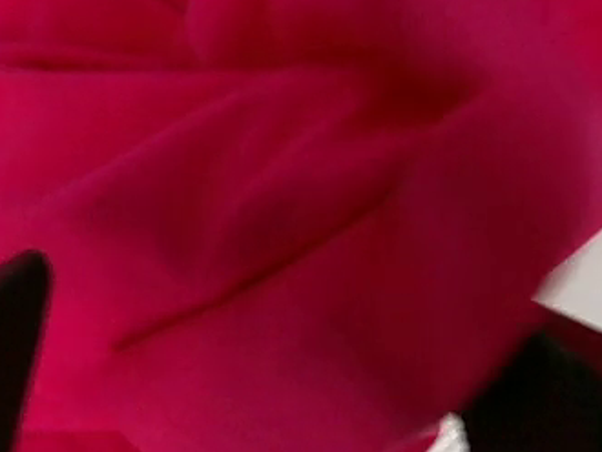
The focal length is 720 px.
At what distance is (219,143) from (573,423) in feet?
0.426

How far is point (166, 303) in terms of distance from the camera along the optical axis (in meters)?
0.191

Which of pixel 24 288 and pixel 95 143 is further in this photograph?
pixel 95 143

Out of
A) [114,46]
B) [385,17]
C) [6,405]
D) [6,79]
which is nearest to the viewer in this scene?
[6,405]

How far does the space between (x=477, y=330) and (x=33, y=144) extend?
0.451 feet

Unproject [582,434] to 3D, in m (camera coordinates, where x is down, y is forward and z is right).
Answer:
(0.025, 0.091, 0.034)

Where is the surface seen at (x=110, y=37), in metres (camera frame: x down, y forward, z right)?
(-0.063, 0.231, -0.064)

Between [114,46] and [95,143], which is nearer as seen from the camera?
[95,143]

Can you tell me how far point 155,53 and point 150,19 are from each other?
13 mm

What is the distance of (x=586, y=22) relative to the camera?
224mm

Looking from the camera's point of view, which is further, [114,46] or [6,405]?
[114,46]

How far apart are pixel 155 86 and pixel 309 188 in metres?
0.058

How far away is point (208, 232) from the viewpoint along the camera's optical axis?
0.635 ft

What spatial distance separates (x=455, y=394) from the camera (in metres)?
0.140

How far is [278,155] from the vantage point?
0.196m

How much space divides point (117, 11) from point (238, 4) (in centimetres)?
4.7

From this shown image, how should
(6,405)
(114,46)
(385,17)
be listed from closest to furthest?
1. (6,405)
2. (385,17)
3. (114,46)

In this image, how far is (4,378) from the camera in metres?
0.126

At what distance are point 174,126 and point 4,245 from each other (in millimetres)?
58

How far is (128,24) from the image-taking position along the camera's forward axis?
231 mm

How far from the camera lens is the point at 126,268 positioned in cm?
19.2

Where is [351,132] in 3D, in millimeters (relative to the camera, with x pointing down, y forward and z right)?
(-26, 195, 13)

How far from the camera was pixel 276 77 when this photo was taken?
0.669ft
